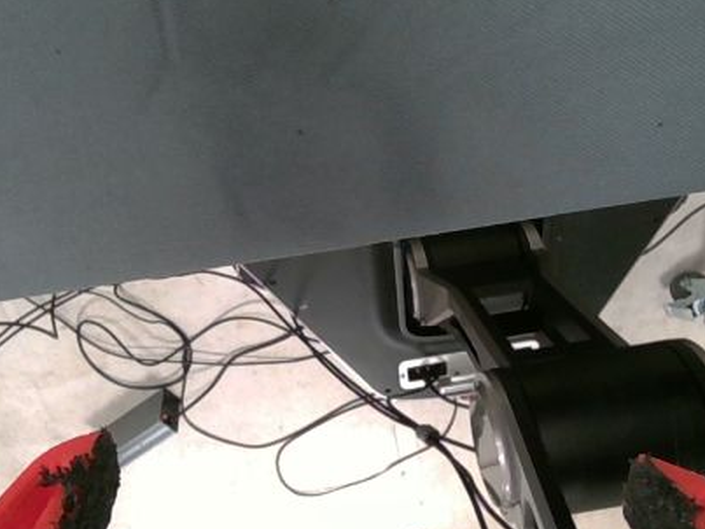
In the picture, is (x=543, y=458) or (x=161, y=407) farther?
(x=161, y=407)

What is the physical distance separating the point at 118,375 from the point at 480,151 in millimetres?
1269

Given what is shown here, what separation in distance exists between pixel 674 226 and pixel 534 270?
0.603 m

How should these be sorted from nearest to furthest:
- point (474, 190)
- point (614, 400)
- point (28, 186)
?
point (28, 186) → point (474, 190) → point (614, 400)

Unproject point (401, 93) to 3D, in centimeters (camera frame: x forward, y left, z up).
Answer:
(20.5, -1.4, 5.0)

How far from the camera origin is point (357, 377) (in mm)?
1030

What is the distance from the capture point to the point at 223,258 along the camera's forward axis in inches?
8.90

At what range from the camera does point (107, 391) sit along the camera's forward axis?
1364mm

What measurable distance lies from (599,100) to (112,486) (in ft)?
0.608

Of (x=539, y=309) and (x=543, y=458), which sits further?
(x=539, y=309)

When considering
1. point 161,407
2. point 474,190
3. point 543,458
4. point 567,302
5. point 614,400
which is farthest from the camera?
point 161,407

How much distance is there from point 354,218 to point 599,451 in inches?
13.86

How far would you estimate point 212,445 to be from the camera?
4.859 ft

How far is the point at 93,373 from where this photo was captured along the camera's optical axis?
4.390ft

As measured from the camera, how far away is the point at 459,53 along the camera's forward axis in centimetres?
20.1

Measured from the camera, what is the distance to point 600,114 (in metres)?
0.219

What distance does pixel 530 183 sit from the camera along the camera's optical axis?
228 millimetres

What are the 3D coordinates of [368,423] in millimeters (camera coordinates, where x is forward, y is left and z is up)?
(1497, -34, -352)

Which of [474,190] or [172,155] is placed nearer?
[172,155]

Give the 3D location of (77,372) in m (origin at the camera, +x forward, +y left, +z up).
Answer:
(1.331, 0.555, -0.217)

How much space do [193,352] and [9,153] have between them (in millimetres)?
1185

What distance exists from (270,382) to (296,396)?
7.0 cm

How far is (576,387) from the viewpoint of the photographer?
51.3 centimetres
